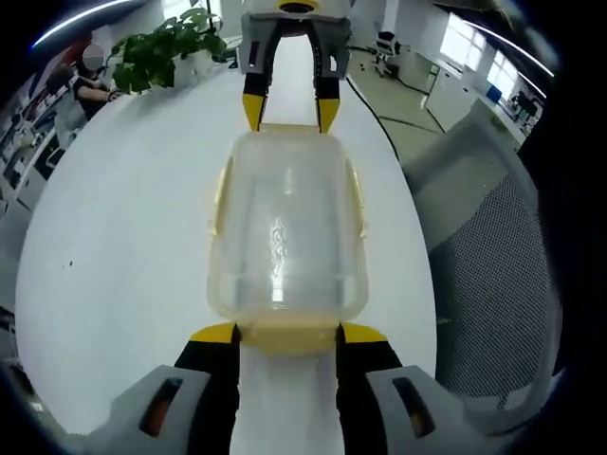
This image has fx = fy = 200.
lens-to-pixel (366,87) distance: 208.2 cm
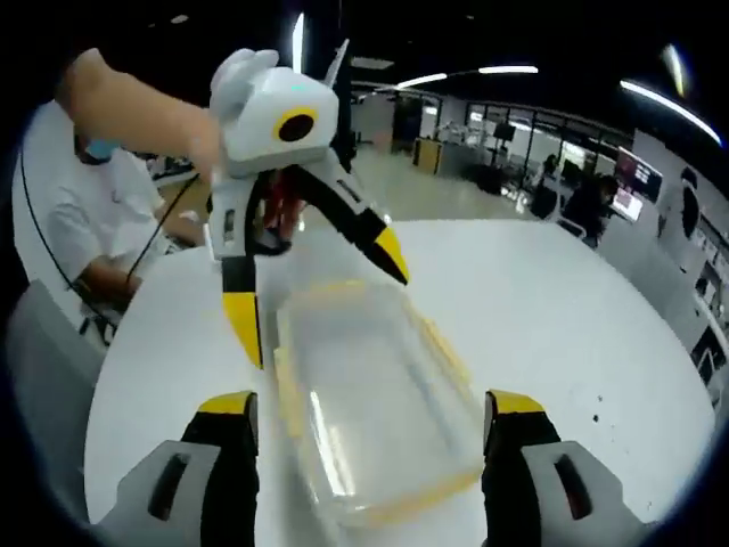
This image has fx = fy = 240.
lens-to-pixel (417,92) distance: 390.6 cm
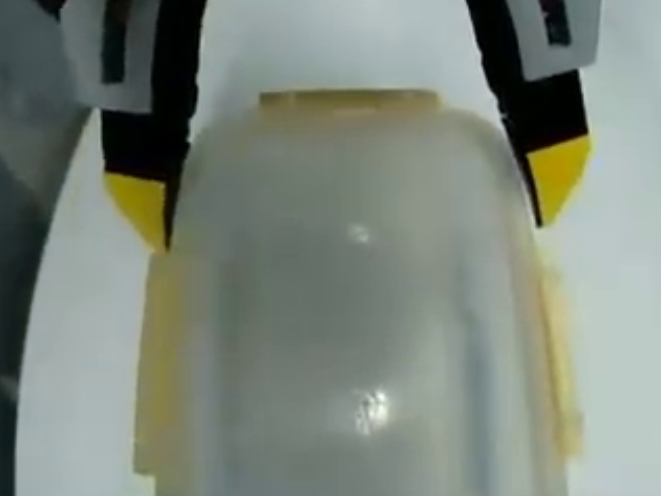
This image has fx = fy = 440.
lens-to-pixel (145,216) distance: 13.5 cm
